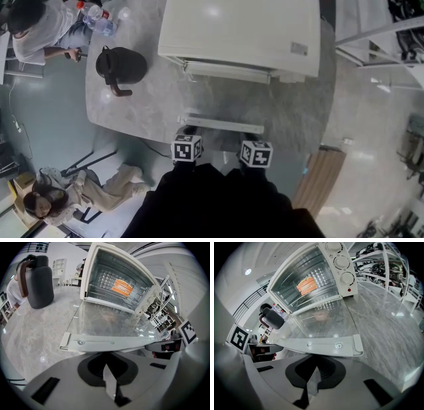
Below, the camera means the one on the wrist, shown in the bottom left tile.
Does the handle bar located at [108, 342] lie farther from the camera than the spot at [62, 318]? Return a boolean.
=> false
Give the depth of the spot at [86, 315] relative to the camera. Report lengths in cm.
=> The depth is 18.0 cm.
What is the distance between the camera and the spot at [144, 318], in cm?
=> Approximately 40.0 cm.
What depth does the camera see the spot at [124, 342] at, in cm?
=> Roughly 11.3 cm from the viewpoint.
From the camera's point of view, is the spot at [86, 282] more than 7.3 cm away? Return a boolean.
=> true
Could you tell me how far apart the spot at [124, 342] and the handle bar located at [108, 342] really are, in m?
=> Looks like 0.043 m.
